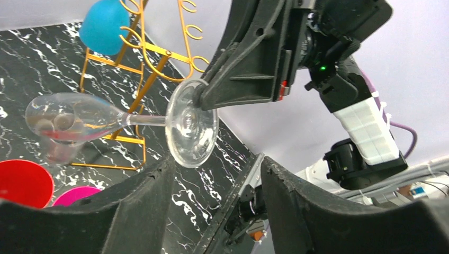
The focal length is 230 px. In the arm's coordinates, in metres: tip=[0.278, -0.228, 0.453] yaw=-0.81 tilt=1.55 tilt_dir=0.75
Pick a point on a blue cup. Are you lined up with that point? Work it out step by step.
Blue cup: at (102, 24)
Going straight down, the gripper lands at: (68, 253)
Gap right in the picture ≈ -0.120 m, after correcting for the viewing angle (in raw pixels, the point is right of the landing spot)
Gap up in the picture ≈ 0.346 m
Picture right, in the arm's axes = (cos(yaw), sin(yaw)) = (cos(-0.81), sin(-0.81)) = (0.689, -0.724)
Picture up, in the arm's axes = (-sin(yaw), cos(yaw)) = (0.724, 0.689)
Move = gap right · picture right + gap up · picture up = -0.120 · (0.689, -0.724) + 0.346 · (0.724, 0.689) = (0.168, 0.325) m
Target = tip + move = (0.278, -0.228) + (0.168, 0.325) = (0.446, 0.097) m
Distance to move = √(0.168² + 0.325²) = 0.366 m
Lined up (within 0.02 m)? 0.366 ≥ 0.02, so no
